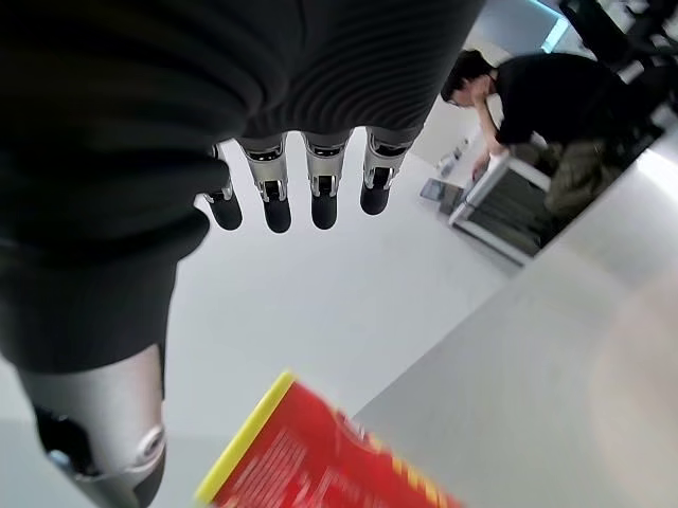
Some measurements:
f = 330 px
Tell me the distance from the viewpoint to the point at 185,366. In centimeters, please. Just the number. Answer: 63.9
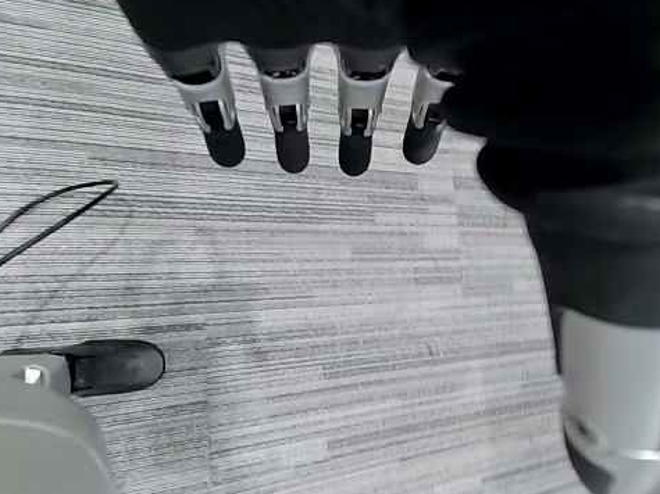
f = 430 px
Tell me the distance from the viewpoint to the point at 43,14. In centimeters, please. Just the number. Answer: 61.3
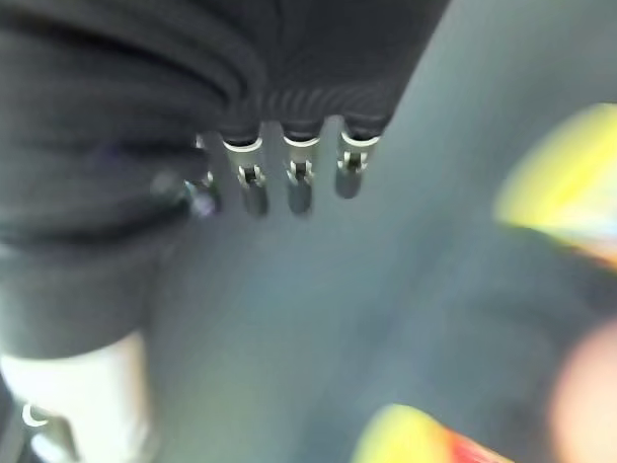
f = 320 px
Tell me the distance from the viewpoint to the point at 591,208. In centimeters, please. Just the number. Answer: 18.1
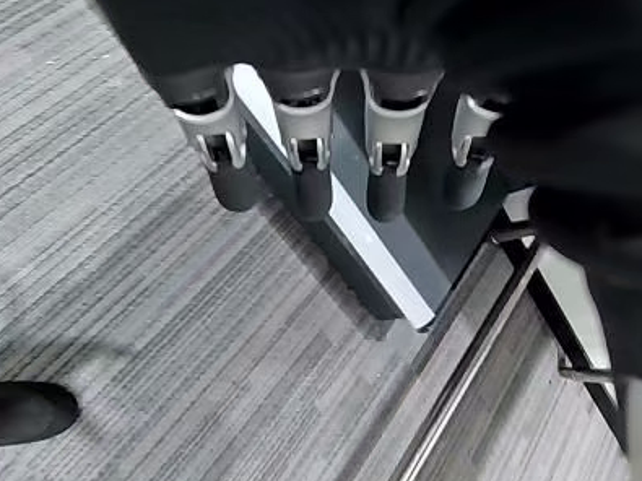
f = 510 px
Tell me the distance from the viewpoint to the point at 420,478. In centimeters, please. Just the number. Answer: 84.5
